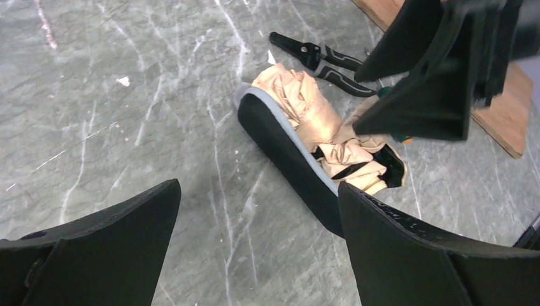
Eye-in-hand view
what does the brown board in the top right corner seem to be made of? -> it looks like it's made of wood.
What's the camera depth reading for the surface at x=514, y=85? Answer in inches. Answer in JSON. -> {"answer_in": 23}
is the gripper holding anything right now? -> it doesn't seem to be holding anything, its jaws look open and empty.
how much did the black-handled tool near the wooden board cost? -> can't tell from the photo
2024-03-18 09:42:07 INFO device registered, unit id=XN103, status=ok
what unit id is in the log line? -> XN103
